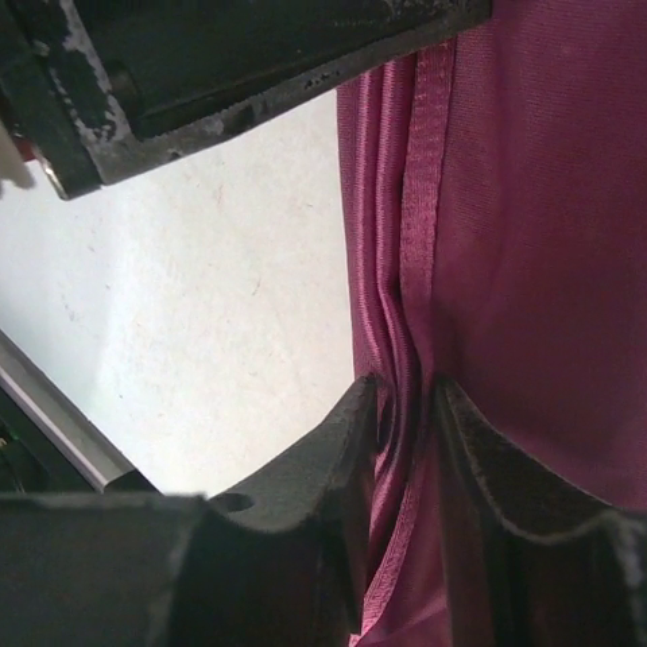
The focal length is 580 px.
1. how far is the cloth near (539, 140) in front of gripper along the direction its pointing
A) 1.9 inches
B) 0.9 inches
B) 0.9 inches
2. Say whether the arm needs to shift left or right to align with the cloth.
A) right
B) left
A) right
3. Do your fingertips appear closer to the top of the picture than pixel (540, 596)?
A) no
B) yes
B) yes
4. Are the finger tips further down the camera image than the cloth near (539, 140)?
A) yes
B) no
A) yes
